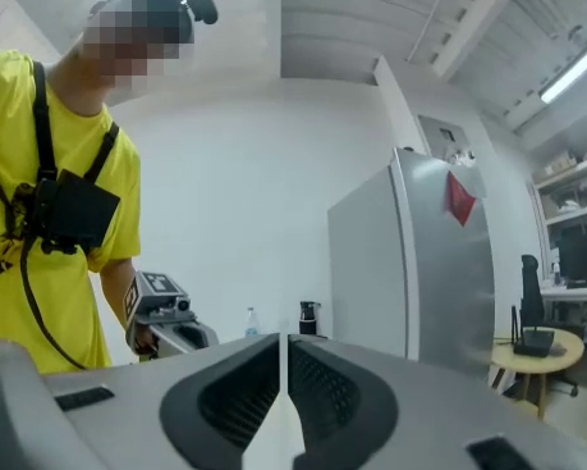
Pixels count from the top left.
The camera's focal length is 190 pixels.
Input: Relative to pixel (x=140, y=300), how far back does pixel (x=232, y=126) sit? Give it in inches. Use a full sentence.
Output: With pixel (x=140, y=300) set to zero depth, pixel (x=232, y=126) sits at 40.3 inches.
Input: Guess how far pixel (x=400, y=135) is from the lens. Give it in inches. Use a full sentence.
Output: From the viewpoint of this photo, pixel (x=400, y=135) is 49.9 inches away.
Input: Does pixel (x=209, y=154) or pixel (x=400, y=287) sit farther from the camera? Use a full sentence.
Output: Of pixel (x=209, y=154) and pixel (x=400, y=287), the more distant from the viewpoint is pixel (x=209, y=154).
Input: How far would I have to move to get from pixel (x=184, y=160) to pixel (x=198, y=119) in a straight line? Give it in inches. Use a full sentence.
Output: Going straight from pixel (x=184, y=160) to pixel (x=198, y=119) covers 14.7 inches.
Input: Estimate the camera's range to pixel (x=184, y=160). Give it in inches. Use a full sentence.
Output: Looking through the camera, pixel (x=184, y=160) is about 45.5 inches away.
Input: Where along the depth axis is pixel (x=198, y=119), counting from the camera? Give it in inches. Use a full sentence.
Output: From the viewpoint of this photo, pixel (x=198, y=119) is 48.8 inches away.
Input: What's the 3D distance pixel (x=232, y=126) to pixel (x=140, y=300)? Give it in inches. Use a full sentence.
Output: The actual distance between pixel (x=232, y=126) and pixel (x=140, y=300) is close to 53.5 inches.
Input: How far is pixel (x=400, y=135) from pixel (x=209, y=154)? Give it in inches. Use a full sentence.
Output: distance from pixel (x=400, y=135) to pixel (x=209, y=154) is roughly 54.6 inches
